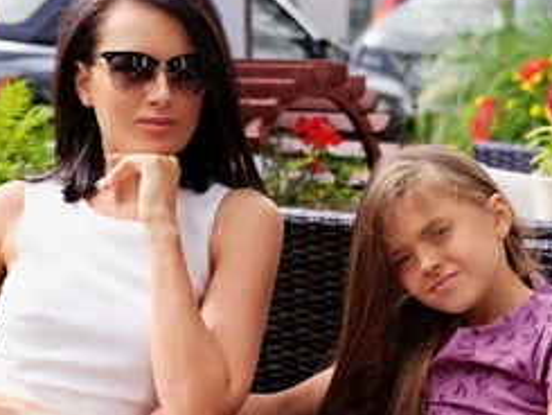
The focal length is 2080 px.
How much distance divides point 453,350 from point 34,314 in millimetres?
587

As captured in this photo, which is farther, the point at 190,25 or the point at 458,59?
the point at 458,59

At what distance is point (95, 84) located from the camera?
9.67 feet

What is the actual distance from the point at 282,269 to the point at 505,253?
0.61 meters

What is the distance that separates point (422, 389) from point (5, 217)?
0.66 meters

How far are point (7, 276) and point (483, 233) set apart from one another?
0.70m

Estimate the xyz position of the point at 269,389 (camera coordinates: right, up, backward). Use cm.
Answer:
(-1, -30, -349)

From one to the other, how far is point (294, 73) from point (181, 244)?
2231mm

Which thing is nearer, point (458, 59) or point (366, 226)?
point (366, 226)

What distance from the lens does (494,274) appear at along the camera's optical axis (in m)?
2.85

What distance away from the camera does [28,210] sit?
302 cm

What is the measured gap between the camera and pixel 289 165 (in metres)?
5.19

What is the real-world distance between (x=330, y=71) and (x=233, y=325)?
2.37 meters

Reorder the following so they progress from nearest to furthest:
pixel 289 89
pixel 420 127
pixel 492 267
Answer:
pixel 492 267 → pixel 289 89 → pixel 420 127

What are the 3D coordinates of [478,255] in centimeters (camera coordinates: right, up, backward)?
(27, -7, -280)

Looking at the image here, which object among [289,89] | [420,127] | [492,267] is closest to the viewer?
[492,267]

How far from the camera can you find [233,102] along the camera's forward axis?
9.74 ft

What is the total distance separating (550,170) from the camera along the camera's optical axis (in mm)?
4420

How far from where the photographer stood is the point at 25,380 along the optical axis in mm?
2917

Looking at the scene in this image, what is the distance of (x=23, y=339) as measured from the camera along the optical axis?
9.62 ft

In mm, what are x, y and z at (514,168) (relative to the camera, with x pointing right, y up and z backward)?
(626, 103, -5505)

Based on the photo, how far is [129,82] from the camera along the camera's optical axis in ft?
9.48

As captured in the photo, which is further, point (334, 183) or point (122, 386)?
point (334, 183)
